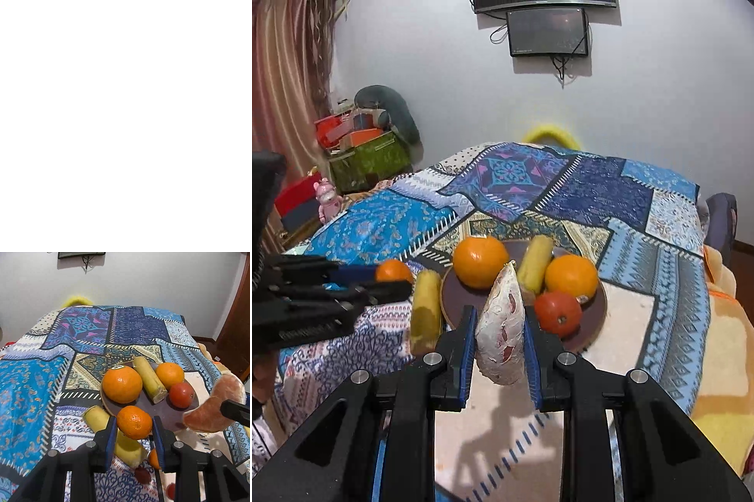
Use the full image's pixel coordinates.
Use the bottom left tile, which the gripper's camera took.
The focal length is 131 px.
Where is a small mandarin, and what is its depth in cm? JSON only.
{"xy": [134, 422], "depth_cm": 10.3}
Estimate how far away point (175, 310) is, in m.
1.331
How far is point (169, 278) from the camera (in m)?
0.983
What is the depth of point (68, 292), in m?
0.820
